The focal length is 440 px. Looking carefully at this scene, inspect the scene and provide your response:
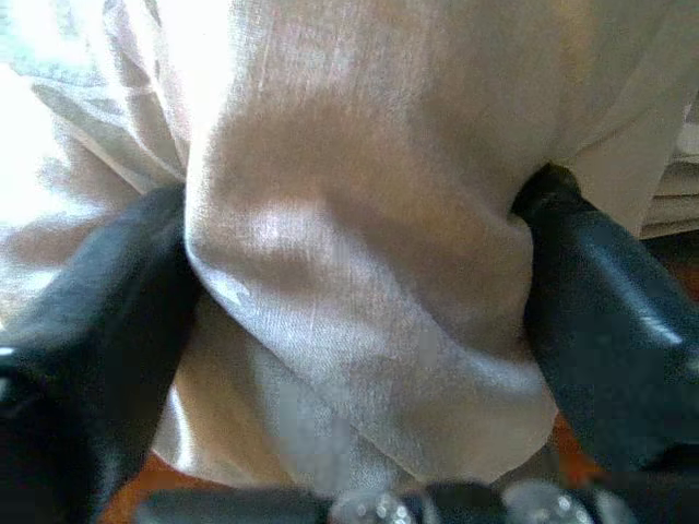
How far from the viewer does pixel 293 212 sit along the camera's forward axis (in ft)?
0.208

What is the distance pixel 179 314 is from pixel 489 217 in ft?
0.173

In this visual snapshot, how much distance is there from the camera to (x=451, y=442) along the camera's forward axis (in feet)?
0.261

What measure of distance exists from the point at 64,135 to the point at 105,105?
0.012 meters

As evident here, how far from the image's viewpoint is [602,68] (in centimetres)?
7.1

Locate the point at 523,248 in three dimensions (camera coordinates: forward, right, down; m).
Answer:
(0.072, 0.029, -0.001)

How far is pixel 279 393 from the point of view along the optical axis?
0.084m

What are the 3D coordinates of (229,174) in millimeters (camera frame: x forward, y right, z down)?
(62, -17, -12)

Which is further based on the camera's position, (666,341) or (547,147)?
(547,147)

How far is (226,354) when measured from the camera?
0.281ft

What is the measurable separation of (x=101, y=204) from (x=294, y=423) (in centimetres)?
5.7

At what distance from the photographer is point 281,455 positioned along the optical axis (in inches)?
3.51

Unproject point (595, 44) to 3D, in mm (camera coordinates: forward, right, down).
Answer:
(67, 38, -33)

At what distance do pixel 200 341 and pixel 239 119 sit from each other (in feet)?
0.150

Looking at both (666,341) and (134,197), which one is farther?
(134,197)

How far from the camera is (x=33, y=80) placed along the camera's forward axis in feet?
0.268

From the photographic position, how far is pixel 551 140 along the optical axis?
0.247ft

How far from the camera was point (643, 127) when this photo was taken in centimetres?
9.2

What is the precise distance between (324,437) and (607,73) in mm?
81

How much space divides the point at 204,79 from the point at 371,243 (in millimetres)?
33
